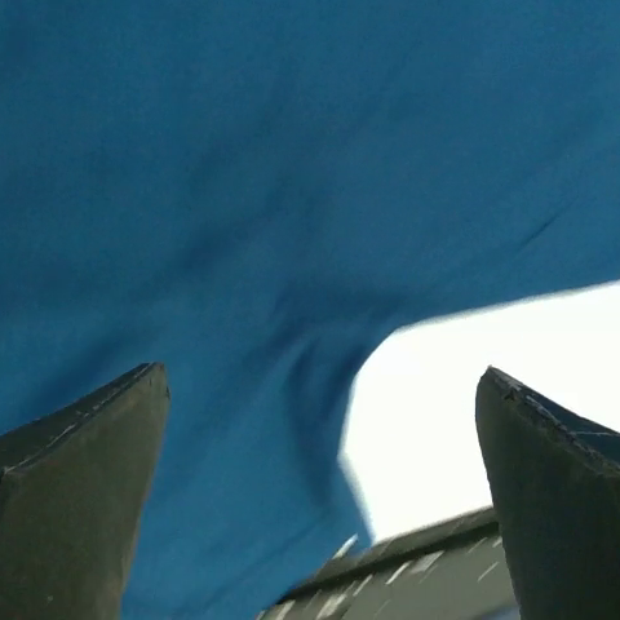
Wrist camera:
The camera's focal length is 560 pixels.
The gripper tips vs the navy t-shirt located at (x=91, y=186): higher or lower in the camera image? In the camera image, the gripper tips appear lower than the navy t-shirt located at (x=91, y=186).
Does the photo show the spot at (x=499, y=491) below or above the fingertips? The spot at (x=499, y=491) appears below the fingertips in the photo.
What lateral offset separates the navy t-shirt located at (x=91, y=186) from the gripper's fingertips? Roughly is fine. It comes to 0.09 meters left.
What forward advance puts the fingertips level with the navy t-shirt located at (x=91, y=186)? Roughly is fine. Roughly 0.11 meters.
